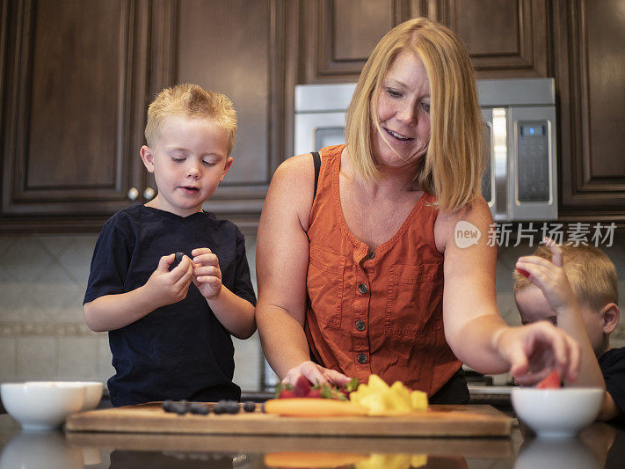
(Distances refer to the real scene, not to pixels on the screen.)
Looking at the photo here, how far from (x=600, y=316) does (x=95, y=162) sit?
1.82 meters

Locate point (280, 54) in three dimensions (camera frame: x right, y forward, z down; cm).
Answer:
(-11, 253, -65)

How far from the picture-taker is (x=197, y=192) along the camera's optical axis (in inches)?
50.4

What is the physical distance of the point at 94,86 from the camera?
2.60 m

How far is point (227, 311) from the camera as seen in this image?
1.21 m

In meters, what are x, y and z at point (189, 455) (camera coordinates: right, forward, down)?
(-0.12, 0.70, 0.22)

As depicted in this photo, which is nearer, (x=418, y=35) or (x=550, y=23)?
(x=418, y=35)

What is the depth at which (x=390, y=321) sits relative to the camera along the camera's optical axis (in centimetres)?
128

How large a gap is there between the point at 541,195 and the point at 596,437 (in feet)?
5.18

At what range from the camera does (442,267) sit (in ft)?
4.31

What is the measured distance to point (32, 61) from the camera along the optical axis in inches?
105

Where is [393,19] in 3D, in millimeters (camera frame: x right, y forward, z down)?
(286, 2489, -758)

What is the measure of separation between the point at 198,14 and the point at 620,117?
154 cm

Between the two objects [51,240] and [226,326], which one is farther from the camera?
[51,240]

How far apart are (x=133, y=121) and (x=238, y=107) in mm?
397

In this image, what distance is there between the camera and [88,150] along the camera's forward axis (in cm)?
259

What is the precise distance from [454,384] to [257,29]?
5.48ft

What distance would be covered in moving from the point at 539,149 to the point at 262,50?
1030 mm

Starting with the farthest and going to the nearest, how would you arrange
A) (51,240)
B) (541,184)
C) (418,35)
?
(51,240) > (541,184) > (418,35)

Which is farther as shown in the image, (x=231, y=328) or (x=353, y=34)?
(x=353, y=34)

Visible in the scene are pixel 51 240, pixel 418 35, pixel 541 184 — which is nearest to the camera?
pixel 418 35

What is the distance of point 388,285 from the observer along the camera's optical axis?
1.29 meters

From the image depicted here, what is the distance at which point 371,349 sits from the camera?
1289mm
